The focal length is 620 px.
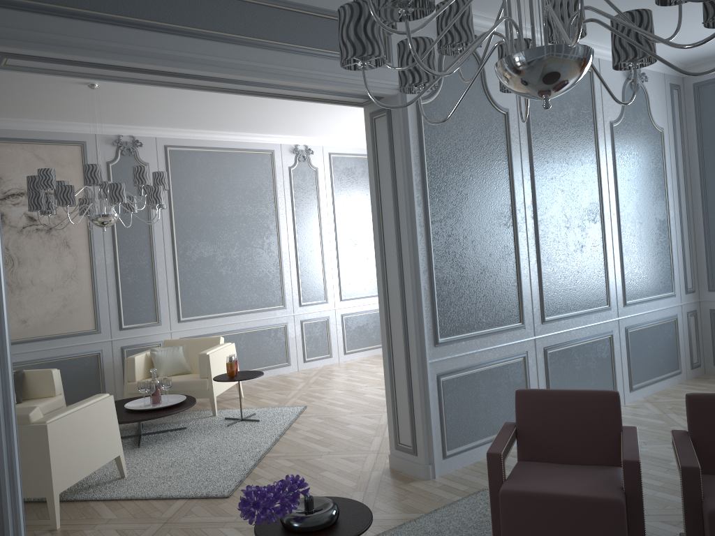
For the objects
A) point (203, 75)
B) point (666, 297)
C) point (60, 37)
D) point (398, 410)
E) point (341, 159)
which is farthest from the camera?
point (341, 159)

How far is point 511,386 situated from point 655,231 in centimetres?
216

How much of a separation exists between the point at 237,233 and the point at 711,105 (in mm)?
4755

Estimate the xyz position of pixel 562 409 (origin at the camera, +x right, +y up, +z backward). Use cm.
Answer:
(91, -68, -275)

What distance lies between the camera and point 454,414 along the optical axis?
3648mm

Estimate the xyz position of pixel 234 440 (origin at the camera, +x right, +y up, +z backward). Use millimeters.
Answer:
(-908, -1348, -4563)

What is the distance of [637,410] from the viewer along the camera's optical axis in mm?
4575

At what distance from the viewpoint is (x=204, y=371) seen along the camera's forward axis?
5.36 metres

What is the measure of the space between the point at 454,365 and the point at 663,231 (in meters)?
2.68

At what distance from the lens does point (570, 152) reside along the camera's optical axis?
4.46 m

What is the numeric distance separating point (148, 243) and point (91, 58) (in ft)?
12.8

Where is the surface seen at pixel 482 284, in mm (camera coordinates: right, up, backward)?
(773, -169, -3837)

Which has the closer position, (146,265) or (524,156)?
(524,156)

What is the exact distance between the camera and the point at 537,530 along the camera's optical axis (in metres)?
2.31

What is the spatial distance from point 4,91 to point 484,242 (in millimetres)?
3762

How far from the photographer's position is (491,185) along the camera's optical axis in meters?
3.93

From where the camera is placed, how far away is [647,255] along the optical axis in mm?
5040

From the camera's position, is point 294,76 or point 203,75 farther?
point 294,76

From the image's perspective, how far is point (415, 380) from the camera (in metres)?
3.53

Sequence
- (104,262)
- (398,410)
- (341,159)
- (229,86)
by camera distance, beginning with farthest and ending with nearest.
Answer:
(341,159) > (104,262) > (398,410) > (229,86)

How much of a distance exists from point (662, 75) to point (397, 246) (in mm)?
3320

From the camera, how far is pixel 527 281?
4103 millimetres

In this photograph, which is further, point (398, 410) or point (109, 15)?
point (398, 410)
